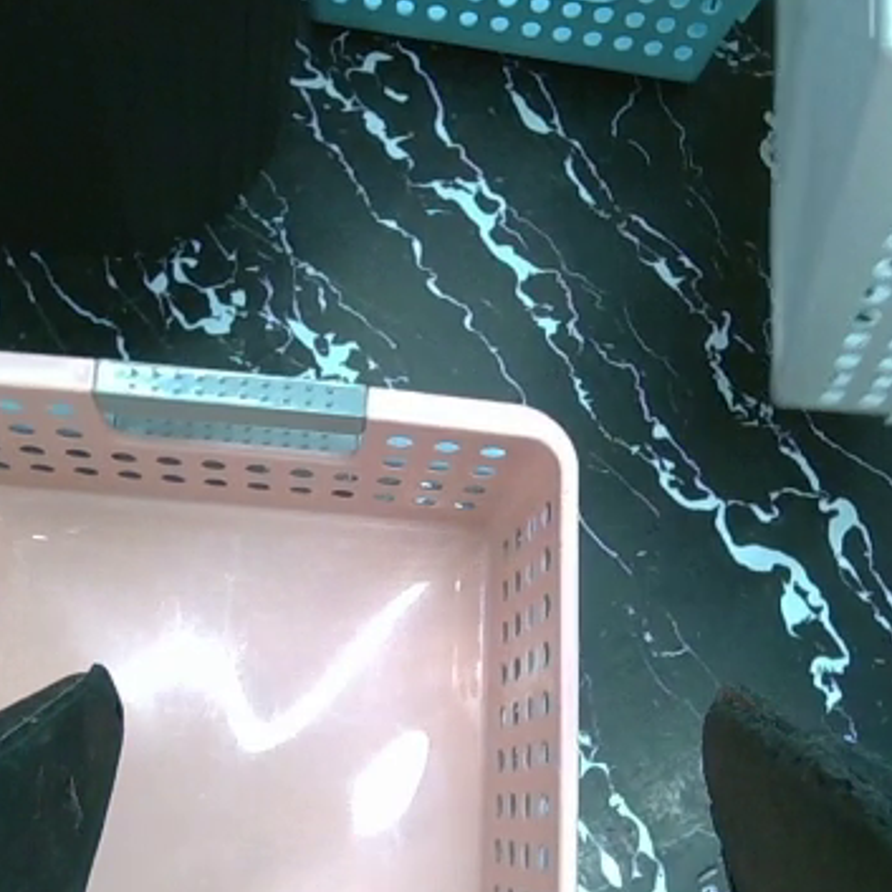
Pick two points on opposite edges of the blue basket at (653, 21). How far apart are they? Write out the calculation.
Actual size ≈ 18.9 cm
Edge pixels: (322, 22), (739, 22)
Size in the image = 739 − 322 = 417 px
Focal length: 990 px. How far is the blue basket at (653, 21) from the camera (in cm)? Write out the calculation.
Depth = focal length × actual size / size in the image = 990 × 18.9 / 417 = 44.9 cm
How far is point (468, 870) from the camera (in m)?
0.35
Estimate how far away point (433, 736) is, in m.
0.36
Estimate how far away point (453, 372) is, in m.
0.43
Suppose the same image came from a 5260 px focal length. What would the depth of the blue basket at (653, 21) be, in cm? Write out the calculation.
Depth = focal length × actual size / size in the image = 5260 × 18.9 / 417 = 238.4 cm
